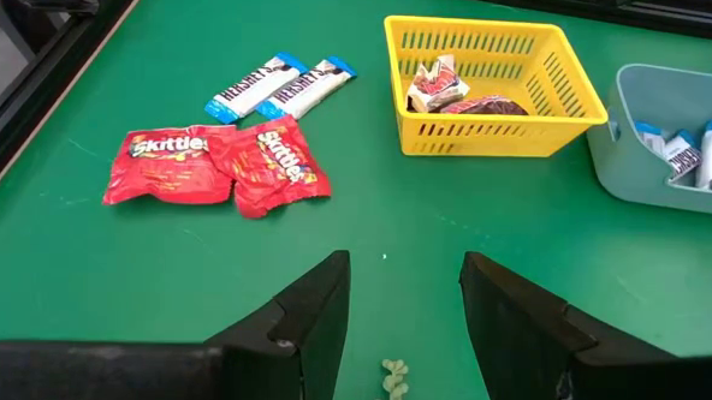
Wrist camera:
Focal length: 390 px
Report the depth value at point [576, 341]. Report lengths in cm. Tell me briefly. Point [576, 341] sits 6.0 centimetres from the camera.
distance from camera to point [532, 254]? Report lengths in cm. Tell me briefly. Along the camera's viewing axis, point [532, 254] is 27.1 centimetres out.
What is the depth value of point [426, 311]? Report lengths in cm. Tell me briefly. The estimated depth of point [426, 311] from the camera is 24.3 centimetres.
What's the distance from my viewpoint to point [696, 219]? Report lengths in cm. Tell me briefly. The range from the camera to point [696, 219] is 30.0 centimetres.
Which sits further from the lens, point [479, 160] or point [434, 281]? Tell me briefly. Checking point [434, 281] against point [479, 160], the farther from the camera turns out to be point [479, 160].
